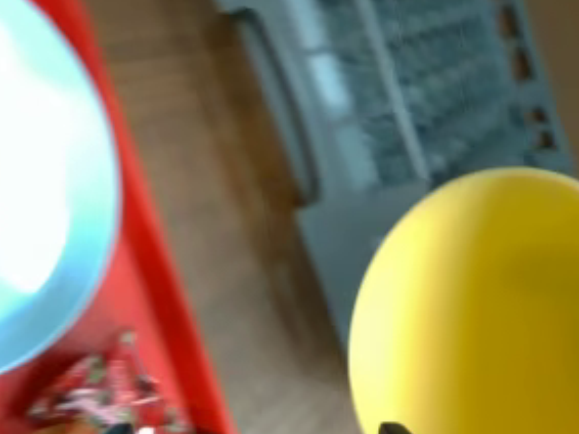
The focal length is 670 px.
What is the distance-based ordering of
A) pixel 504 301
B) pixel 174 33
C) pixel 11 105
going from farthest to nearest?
pixel 174 33
pixel 11 105
pixel 504 301

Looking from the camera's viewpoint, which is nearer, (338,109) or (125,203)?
(125,203)

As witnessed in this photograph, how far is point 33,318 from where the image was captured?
287 millimetres

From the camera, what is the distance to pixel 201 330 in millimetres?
394

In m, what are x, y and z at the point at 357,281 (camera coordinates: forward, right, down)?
(0.496, 0.049, 0.048)

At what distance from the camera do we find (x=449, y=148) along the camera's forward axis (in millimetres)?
684

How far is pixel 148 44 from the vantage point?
0.407 m

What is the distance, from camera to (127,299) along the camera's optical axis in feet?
1.144

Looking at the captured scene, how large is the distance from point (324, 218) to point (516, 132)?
430 millimetres

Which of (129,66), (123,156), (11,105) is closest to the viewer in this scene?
(11,105)

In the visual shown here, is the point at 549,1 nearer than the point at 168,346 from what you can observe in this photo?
No

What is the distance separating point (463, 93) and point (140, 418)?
53.9 cm

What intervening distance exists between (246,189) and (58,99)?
0.165 metres

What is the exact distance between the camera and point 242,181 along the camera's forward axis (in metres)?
0.457

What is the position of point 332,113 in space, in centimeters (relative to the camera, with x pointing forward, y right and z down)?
(46.4, 2.9, -7.2)

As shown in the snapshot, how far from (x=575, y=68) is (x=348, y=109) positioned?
49.4 cm

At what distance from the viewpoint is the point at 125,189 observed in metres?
0.351

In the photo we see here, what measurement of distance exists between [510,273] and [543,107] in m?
0.755

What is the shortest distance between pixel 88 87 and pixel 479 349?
0.778ft

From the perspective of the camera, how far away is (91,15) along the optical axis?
0.374 meters

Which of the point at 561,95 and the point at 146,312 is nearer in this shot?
the point at 146,312

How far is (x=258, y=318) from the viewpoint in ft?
1.448

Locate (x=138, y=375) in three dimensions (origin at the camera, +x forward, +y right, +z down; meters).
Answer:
(0.333, -0.077, 0.080)
